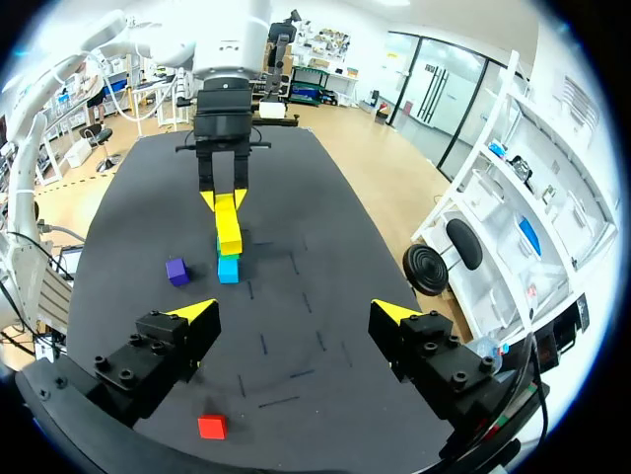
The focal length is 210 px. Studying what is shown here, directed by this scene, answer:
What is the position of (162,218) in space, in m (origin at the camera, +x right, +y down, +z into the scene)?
(-0.291, -0.024, 0.362)

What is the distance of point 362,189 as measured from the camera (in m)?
1.909

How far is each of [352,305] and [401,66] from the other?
4.900 meters

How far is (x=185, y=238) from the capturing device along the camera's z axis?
0.348 m

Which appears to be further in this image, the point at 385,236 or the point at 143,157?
the point at 385,236

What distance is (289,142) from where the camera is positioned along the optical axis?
654 millimetres

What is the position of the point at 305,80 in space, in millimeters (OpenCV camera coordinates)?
(54, -2897, 3283)

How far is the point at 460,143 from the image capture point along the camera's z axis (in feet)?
8.027

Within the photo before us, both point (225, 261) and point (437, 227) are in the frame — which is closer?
point (225, 261)

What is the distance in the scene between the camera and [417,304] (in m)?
0.349

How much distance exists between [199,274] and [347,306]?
0.253m

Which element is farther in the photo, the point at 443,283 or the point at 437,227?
the point at 437,227

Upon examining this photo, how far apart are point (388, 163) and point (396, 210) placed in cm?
96.0

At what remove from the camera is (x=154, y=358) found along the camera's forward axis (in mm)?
47

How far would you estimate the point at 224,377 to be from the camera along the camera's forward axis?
217mm

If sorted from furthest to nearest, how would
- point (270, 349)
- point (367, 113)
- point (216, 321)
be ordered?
point (367, 113) → point (270, 349) → point (216, 321)

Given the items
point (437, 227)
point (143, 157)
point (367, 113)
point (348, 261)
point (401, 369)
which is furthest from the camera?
point (367, 113)

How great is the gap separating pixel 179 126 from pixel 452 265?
322.9cm

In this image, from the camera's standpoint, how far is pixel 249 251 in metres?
0.362

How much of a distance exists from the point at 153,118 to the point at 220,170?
319.0cm

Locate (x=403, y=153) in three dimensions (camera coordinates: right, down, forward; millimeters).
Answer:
(1583, -1197, 2829)

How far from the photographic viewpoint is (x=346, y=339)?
0.289 m

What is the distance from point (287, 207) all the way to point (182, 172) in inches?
11.68
